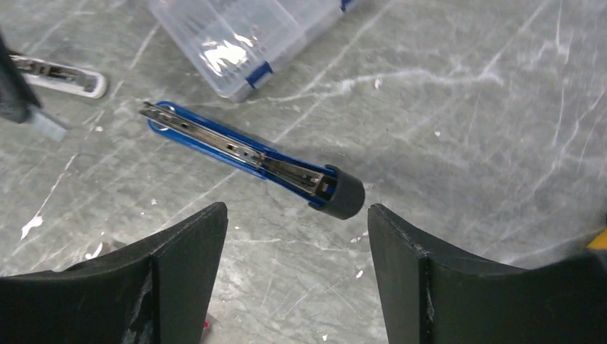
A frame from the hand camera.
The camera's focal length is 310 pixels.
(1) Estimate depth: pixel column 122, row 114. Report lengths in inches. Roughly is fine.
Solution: 14
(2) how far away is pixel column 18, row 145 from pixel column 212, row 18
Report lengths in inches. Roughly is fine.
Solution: 11
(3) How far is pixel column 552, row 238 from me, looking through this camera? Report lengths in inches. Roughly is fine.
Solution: 11
